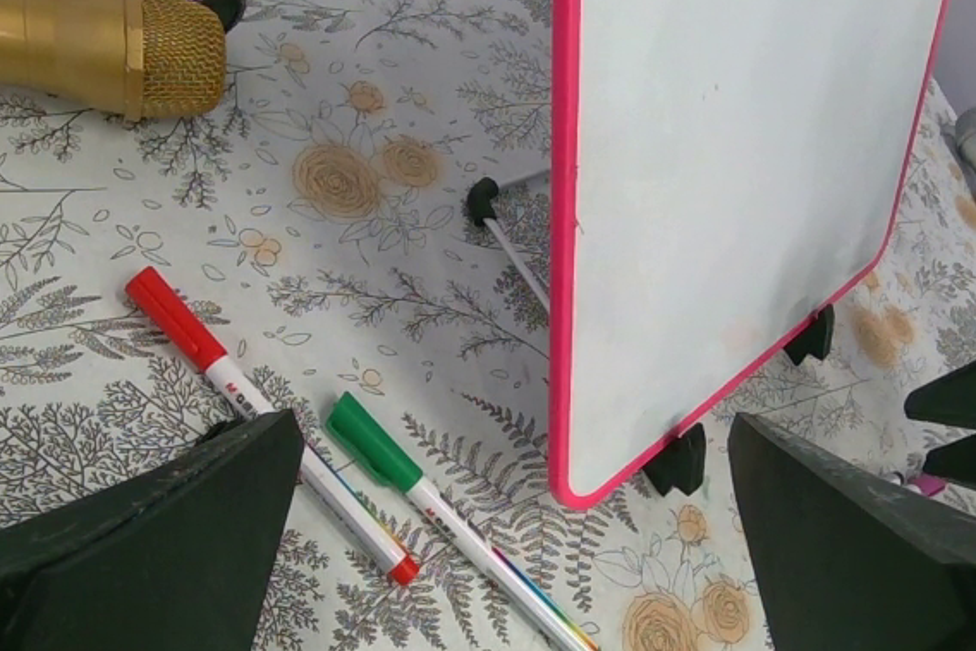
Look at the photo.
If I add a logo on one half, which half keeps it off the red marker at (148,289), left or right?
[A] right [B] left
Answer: A
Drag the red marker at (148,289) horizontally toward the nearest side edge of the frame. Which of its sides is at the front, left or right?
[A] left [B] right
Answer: A
